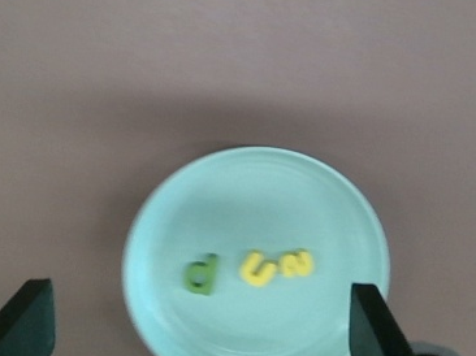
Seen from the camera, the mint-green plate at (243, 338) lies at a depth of 0.407 m.
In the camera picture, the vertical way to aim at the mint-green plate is down.
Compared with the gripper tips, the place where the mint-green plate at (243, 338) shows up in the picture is lower.
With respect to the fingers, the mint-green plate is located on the right.
